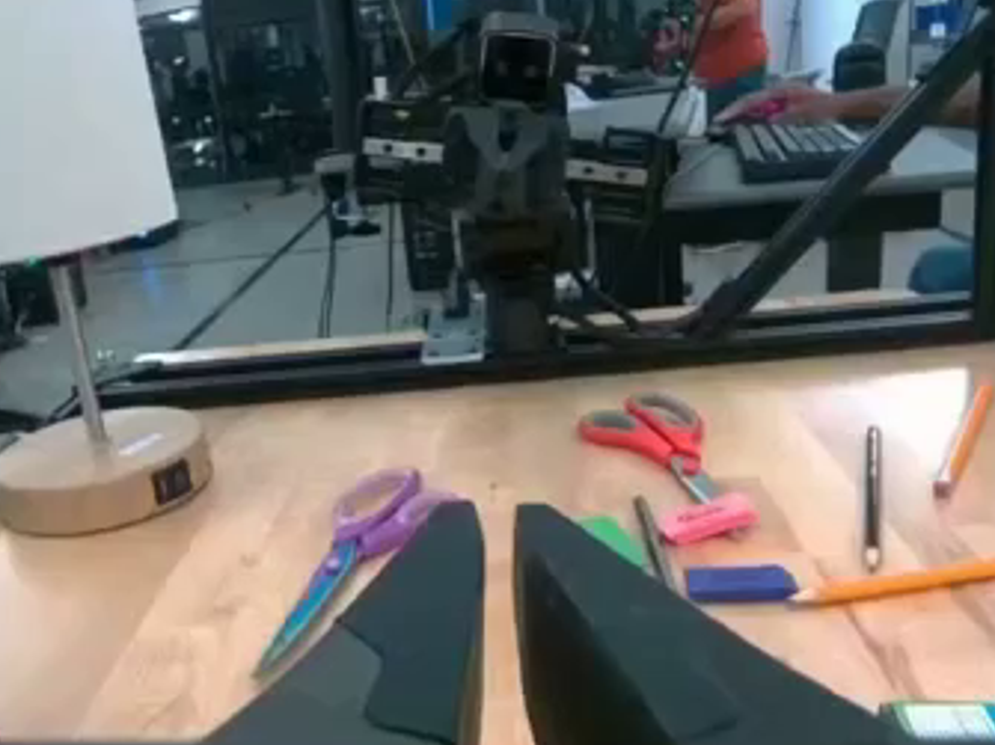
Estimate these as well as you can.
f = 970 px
Suppose the pink eraser at (723, 517) gets flicked horizontally so it crosses the whole picture before leaving. Does it go left or right? Answer: left
If a vertical line is drawn on the image halfway between the purple-teal scissors at (381, 512) and the pink eraser at (723, 517), is the pink eraser at (723, 517) to its left or right? Answer: right
To push the blue eraser at (717, 583) away from the purple-teal scissors at (381, 512), should I put my hand on the right or left side of the blue eraser at (717, 583), as seen from the camera? Answer: left
